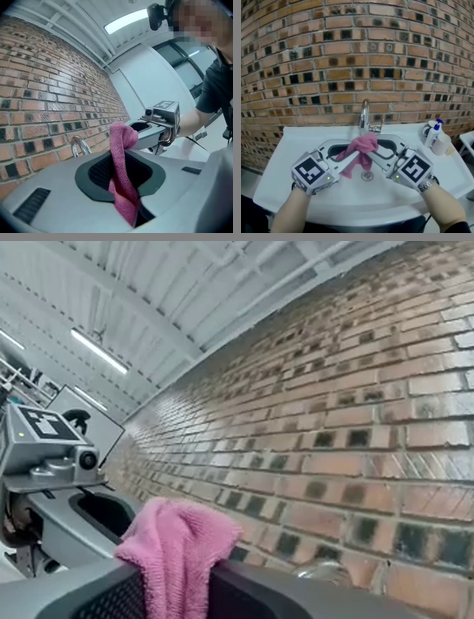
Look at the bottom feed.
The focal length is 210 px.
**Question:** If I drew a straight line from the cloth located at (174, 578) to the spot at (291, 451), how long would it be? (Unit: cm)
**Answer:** They're about 46.7 cm apart.

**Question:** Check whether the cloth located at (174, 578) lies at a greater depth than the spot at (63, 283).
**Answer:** no

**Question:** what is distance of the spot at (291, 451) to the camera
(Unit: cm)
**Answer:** Maybe 51.7 cm.

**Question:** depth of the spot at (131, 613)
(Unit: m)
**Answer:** Roughly 0.060 m from the viewpoint.

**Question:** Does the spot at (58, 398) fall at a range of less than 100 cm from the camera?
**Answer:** no

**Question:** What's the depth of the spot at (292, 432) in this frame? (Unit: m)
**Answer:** 0.557 m, roughly.

